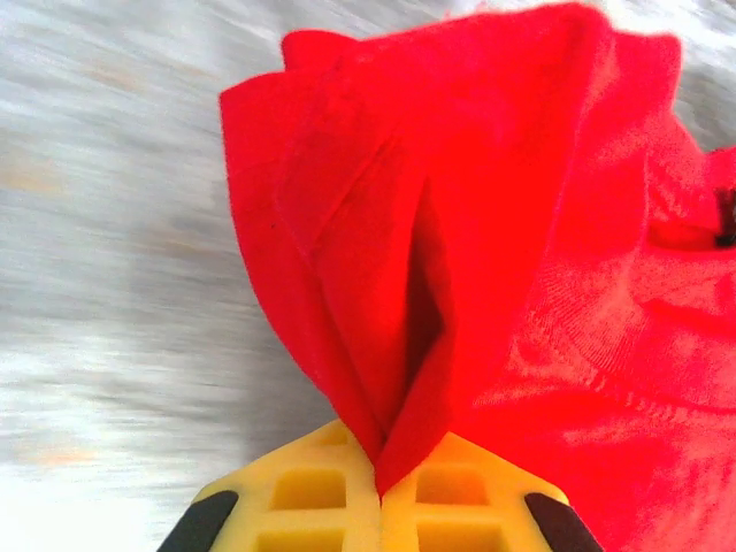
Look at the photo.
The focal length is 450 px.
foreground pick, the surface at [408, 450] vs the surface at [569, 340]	surface at [408, 450]
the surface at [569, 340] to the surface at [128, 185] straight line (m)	0.140
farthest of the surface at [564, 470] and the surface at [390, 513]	surface at [564, 470]
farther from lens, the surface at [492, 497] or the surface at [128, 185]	surface at [128, 185]
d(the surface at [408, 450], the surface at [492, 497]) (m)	0.014
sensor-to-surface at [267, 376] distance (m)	0.134
